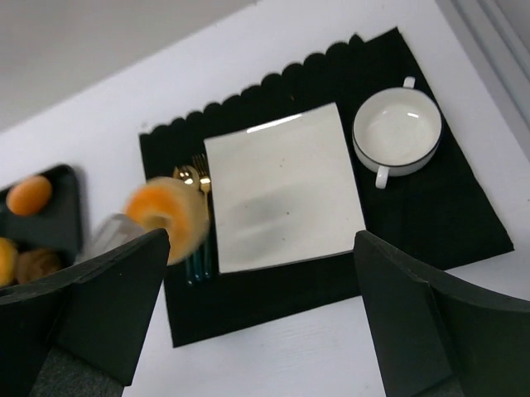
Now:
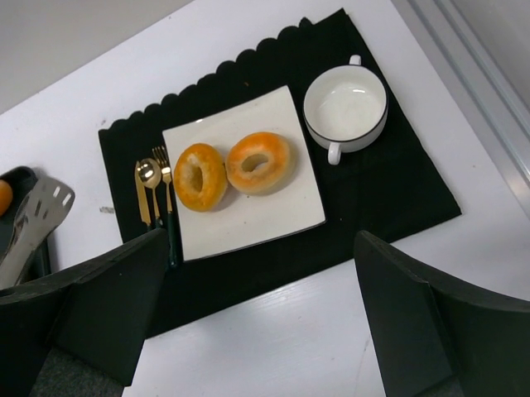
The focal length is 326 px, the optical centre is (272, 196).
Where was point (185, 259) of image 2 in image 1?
[221, 271]
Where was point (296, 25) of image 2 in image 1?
[346, 41]
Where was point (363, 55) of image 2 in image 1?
[416, 77]
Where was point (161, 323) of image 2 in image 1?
[191, 333]
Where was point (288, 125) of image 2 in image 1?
[334, 143]
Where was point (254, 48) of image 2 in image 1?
[301, 62]
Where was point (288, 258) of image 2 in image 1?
[326, 279]
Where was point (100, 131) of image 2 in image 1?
[142, 136]
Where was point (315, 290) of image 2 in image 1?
[352, 315]
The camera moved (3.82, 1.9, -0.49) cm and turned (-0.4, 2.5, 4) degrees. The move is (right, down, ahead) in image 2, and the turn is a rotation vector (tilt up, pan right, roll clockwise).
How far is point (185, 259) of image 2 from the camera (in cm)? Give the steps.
Same point in image 1: (221, 271)
Lens distortion: small
Without the rotation = (221, 271) rotated by (0.4, -2.5, -4) degrees = (212, 273)
Parallax in x = 212 - 185 = 27 px
Pixels from centre = 212 - 272 = -60 px
Depth = (focal length * move right - pixels from centre * move ahead) / parallax = (326 * 3.82 - (-60) * (-0.49)) / 27 = (1245.32 - 29.4) / 27 = 1215.92 / 27 = 45.0 cm
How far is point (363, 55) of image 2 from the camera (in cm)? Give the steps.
Same point in image 1: (416, 77)
Lens distortion: small
Without the rotation = (416, 77) rotated by (0.4, -2.5, -4) degrees = (391, 67)
Parallax in x = 391 - 363 = 28 px
Pixels from centre = 391 - 272 = 119 px
Depth = (focal length * move right - pixels from centre * move ahead) / parallax = (326 * 3.82 - 119 * (-0.49)) / 28 = (1245.32 - (-58.31)) / 28 = 1303.63 / 28 = 46.6 cm
